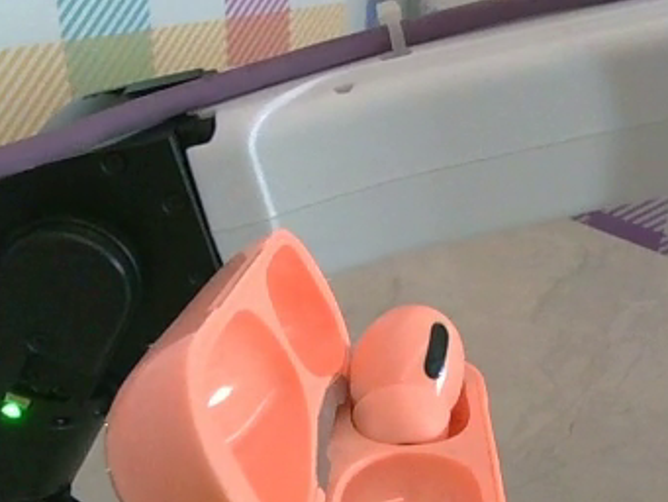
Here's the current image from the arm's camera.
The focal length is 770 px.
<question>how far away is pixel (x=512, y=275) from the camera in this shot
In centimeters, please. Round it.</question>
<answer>roughly 69 centimeters</answer>
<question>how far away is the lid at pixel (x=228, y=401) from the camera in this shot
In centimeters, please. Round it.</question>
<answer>roughly 7 centimeters</answer>
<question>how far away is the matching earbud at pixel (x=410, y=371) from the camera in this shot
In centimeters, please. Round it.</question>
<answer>roughly 9 centimeters</answer>
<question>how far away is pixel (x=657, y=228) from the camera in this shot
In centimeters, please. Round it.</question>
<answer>roughly 82 centimeters</answer>
